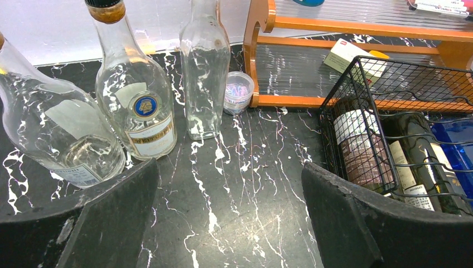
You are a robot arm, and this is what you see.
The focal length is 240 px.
(1) Which side of the white-necked bottle at (58, 129), left or right from the camera's view, is farther from the dark bottle at (430, 181) for a hand to reach in?
Solution: left
(2) Sweeping your eyes across this photo in one direction, from which side, right or left, should you start so that the white-necked bottle at (58, 129) is seen before the dark bottle at (430, 181)?
Solution: left
